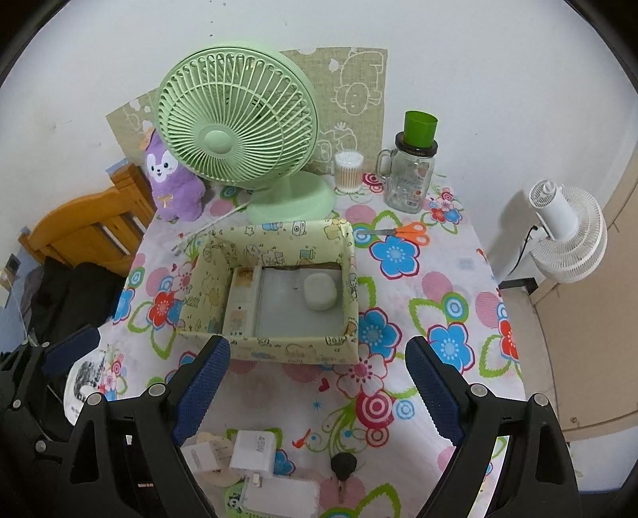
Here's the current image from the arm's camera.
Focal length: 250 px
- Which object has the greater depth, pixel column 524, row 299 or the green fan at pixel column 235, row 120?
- The more distant is pixel column 524, row 299.
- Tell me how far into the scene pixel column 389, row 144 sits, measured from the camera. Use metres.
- It's roughly 0.460 metres from the lens.
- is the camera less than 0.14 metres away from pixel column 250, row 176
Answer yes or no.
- No.
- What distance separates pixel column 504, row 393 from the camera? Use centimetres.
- 24.2 centimetres or so.
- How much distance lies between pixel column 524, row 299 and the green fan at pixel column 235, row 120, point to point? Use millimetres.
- Estimated: 1554 millimetres.
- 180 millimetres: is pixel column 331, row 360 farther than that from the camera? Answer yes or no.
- Yes.
